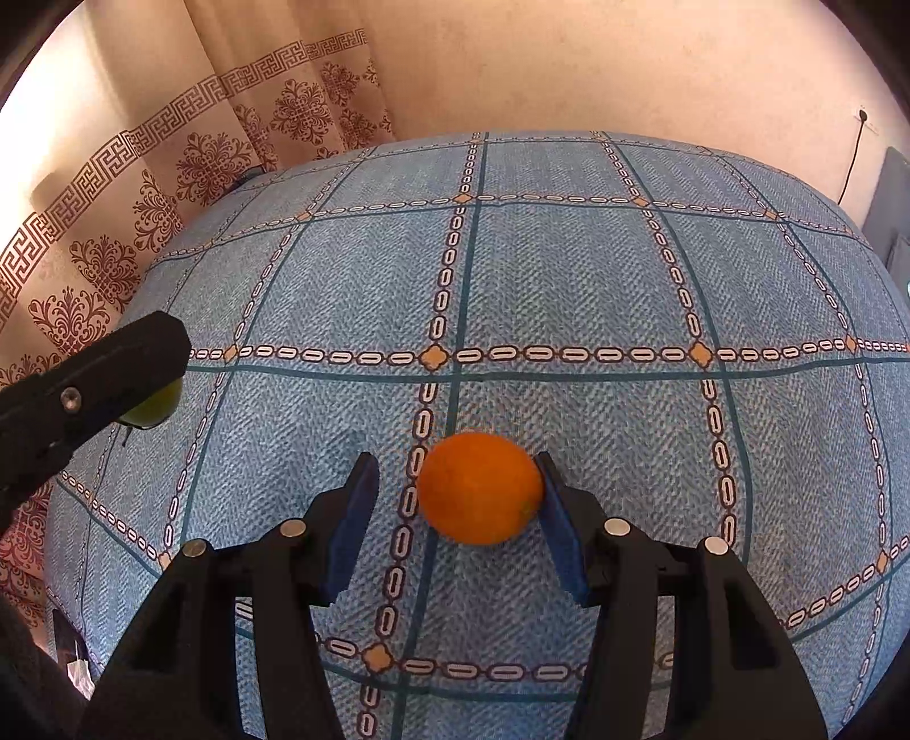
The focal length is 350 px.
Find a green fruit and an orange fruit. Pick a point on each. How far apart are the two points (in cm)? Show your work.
Green fruit: pixel (159, 404), depth ≈ 6.9 cm
Orange fruit: pixel (478, 484), depth ≈ 10.0 cm
Offset across the image ≈ 9.0 cm
Depth offset = 10.0 - 6.9 = 3.1 cm
Total distance = √(offset across the image² + depth offset²) = √(9.0² + 3.1²) = 9.5 cm
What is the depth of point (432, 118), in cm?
77.6
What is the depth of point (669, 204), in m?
0.193
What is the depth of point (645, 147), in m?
0.247
